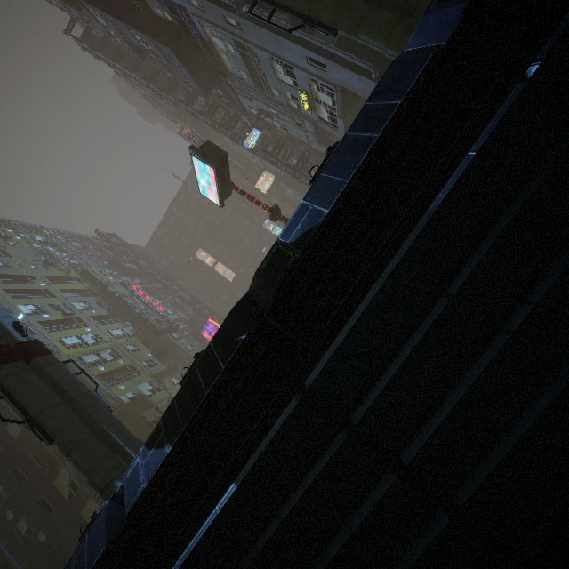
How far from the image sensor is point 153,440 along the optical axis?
21.7 feet

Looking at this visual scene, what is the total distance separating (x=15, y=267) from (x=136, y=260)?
19939 mm

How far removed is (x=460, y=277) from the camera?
4.37 meters

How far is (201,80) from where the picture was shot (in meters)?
26.2

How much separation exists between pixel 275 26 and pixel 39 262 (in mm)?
45090

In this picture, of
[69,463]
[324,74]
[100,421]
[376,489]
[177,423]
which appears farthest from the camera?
[69,463]

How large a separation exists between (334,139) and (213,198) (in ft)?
43.8

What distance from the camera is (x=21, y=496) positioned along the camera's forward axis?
19234mm

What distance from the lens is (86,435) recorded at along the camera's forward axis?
33.8 feet

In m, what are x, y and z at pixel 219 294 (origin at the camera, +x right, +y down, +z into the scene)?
(-16.02, 2.51, 69.75)

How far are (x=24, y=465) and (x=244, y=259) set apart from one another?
50898 mm

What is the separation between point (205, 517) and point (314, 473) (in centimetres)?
270

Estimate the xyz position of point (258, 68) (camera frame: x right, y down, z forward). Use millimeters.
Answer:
(-2027, -16660, 21984)

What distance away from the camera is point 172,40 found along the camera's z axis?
22141mm

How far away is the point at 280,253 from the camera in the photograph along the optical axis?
586 cm

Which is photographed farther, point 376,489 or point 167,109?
point 167,109

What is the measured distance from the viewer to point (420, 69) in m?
5.03

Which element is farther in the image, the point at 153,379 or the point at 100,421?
the point at 153,379

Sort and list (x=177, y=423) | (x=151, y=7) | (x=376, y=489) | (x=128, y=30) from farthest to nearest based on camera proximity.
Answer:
(x=128, y=30), (x=151, y=7), (x=177, y=423), (x=376, y=489)

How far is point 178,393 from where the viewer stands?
260 inches

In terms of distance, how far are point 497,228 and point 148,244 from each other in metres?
81.2

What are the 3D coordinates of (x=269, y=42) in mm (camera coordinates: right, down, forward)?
(-846, -13971, 16406)

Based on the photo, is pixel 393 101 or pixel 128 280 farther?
pixel 128 280
